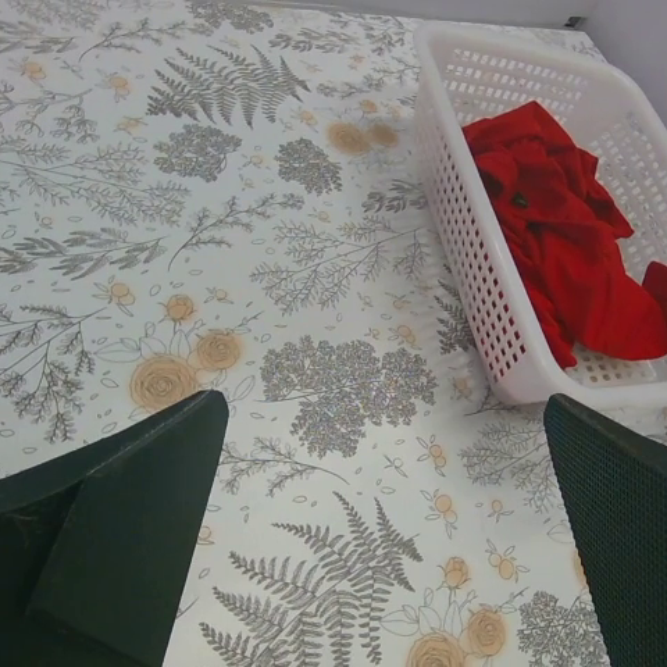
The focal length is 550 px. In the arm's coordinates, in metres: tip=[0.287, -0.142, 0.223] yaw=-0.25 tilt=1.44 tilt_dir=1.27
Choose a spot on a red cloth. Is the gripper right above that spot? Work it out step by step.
Red cloth: at (562, 223)
Spot straight below the gripper: (243, 543)
Offset right in the picture ≈ 0.216 m
Offset up in the picture ≈ 0.264 m
Picture right, in the arm's axes = (cos(yaw), sin(yaw)) = (cos(-0.25), sin(-0.25)) = (0.969, -0.247)
Picture up, in the arm's axes = (-sin(yaw), cos(yaw)) = (0.247, 0.969)
Move = offset right · picture right + offset up · picture up = 0.216 · (0.969, -0.247) + 0.264 · (0.247, 0.969) = (0.275, 0.202) m
Target = tip + move = (0.287, -0.142) + (0.275, 0.202) = (0.562, 0.060) m
Distance to move = √(0.275² + 0.202²) = 0.341 m
Lined up (within 0.02 m)? 0.341 ≥ 0.02, so no
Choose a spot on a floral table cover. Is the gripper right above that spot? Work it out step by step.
Floral table cover: at (189, 209)
Spot straight below the gripper: (243, 543)
Offset right in the picture ≈ -0.074 m
Offset up in the picture ≈ 0.228 m
Picture right, in the arm's axes = (cos(yaw), sin(yaw)) = (cos(-0.25), sin(-0.25)) = (0.969, -0.247)
Picture up, in the arm's axes = (-sin(yaw), cos(yaw)) = (0.247, 0.969)
Move = offset right · picture right + offset up · picture up = -0.074 · (0.969, -0.247) + 0.228 · (0.247, 0.969) = (-0.015, 0.239) m
Target = tip + move = (0.287, -0.142) + (-0.015, 0.239) = (0.272, 0.097) m
Distance to move = √((-0.015)² + 0.239²) = 0.239 m
Lined up (within 0.02 m)? 0.239 ≥ 0.02, so no
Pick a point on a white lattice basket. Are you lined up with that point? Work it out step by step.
White lattice basket: at (478, 75)
Spot straight below the gripper: (243, 543)
Offset right in the picture ≈ 0.139 m
Offset up in the picture ≈ 0.405 m
Picture right, in the arm's axes = (cos(yaw), sin(yaw)) = (cos(-0.25), sin(-0.25)) = (0.969, -0.247)
Picture up, in the arm's axes = (-sin(yaw), cos(yaw)) = (0.247, 0.969)
Move = offset right · picture right + offset up · picture up = 0.139 · (0.969, -0.247) + 0.405 · (0.247, 0.969) = (0.235, 0.358) m
Target = tip + move = (0.287, -0.142) + (0.235, 0.358) = (0.522, 0.216) m
Distance to move = √(0.235² + 0.358²) = 0.428 m
Lined up (within 0.02 m)? 0.428 ≥ 0.02, so no
